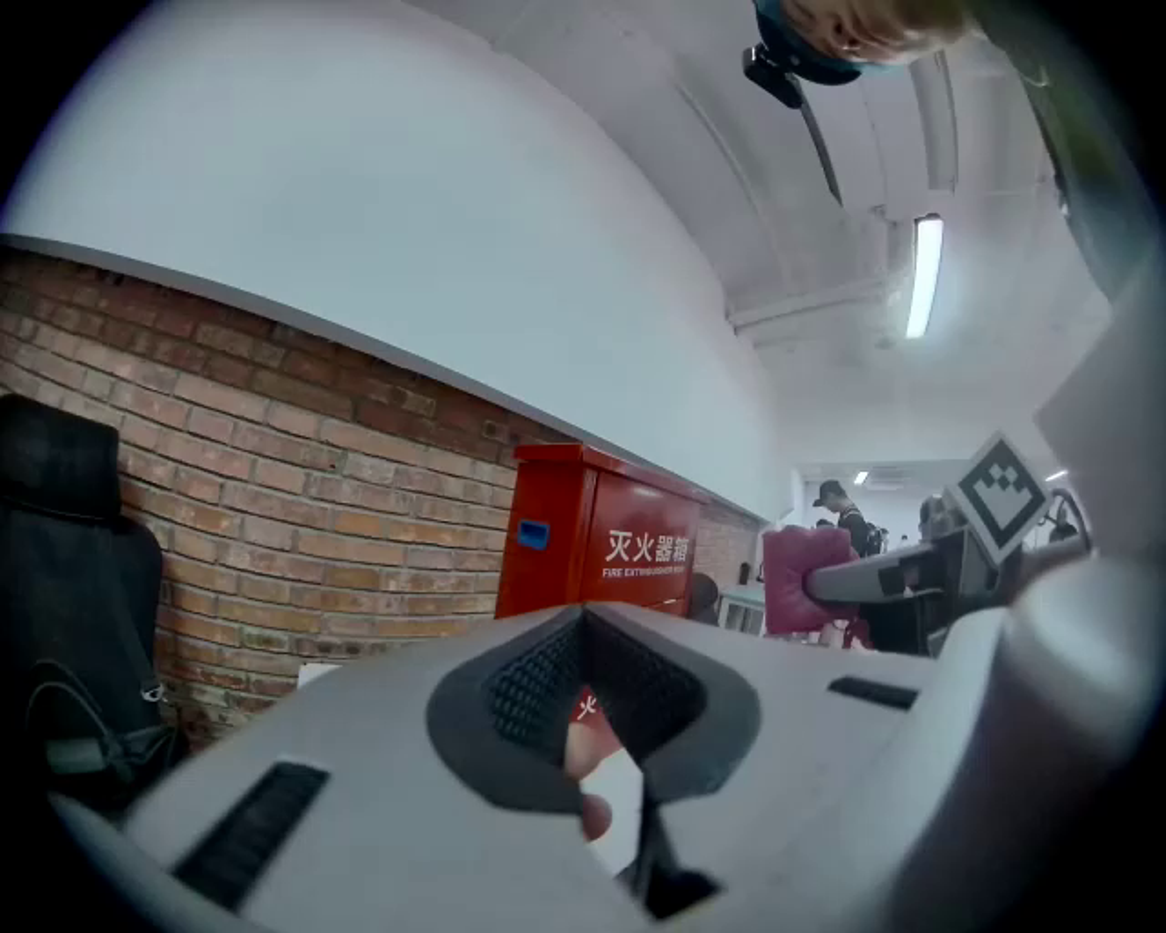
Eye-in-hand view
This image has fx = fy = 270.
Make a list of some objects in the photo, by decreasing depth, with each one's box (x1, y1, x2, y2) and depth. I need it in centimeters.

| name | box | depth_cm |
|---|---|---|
| black office chair | [687, 572, 720, 625] | 108.1 |
| red fire extinguisher box | [496, 445, 707, 618] | 34.1 |
| pink chair | [763, 527, 869, 647] | 18.3 |

